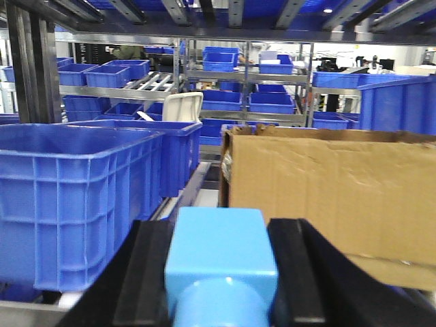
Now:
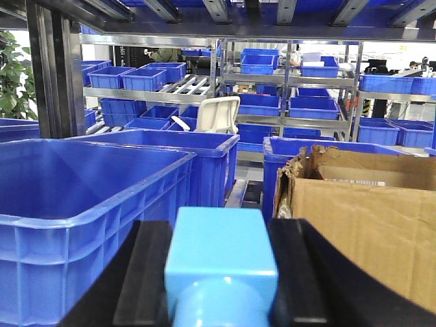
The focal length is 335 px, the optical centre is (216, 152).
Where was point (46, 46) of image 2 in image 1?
[25, 44]
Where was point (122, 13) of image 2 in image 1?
[93, 15]
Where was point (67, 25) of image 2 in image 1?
[44, 25]
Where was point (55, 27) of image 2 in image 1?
[33, 27]
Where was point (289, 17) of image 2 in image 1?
[238, 21]
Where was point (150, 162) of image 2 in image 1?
[124, 142]
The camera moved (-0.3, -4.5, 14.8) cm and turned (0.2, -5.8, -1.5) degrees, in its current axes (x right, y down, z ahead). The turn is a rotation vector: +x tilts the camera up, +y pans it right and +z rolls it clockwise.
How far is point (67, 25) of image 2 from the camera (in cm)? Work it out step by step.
Match in image 1: (44, 25)
Lens distortion: small
Corrected for the turn = (44, 25) rotated by (-0.2, 5.8, 1.5) degrees = (88, 28)
Shift in x = 88 - 67 = 21 px
Pixels from centre = 88 - 216 = -128 px
Depth = (focal length × move right - pixels from centre × move ahead) / shift = (335 × (-0.3) - (-128) × 14.8) / 21 = (-100.5 - (-1894.4)) / 21 = 1793.9 / 21 = 85.4 cm
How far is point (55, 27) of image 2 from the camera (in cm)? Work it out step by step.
Match in image 1: (33, 27)
Lens distortion: small
Corrected for the turn = (33, 27) rotated by (-0.2, 5.8, 1.5) degrees = (78, 30)
Shift in x = 78 - 55 = 23 px
Pixels from centre = 78 - 216 = -138 px
Depth = (focal length × move right - pixels from centre × move ahead) / shift = (335 × (-0.3) - (-138) × 14.8) / 23 = (-100.5 - (-2042.4)) / 23 = 1941.9 / 23 = 84.4 cm
